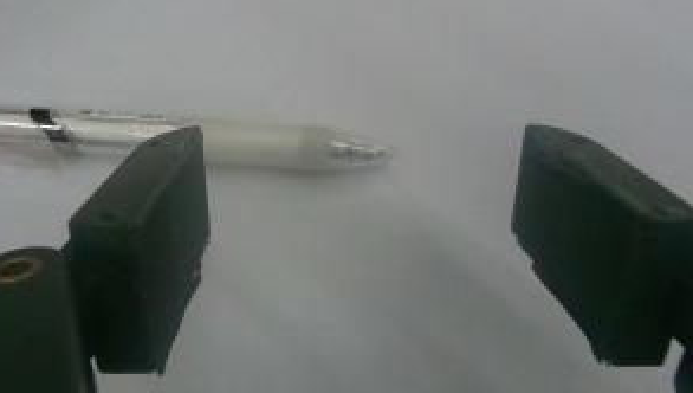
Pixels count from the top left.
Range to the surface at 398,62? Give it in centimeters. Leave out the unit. 15.2
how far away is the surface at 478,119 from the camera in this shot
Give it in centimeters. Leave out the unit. 14.5
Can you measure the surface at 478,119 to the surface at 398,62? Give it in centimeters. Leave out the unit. 2.9
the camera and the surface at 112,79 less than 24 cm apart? Yes
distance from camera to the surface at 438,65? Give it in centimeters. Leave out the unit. 15.2
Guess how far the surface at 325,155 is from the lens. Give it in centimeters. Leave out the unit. 13.5
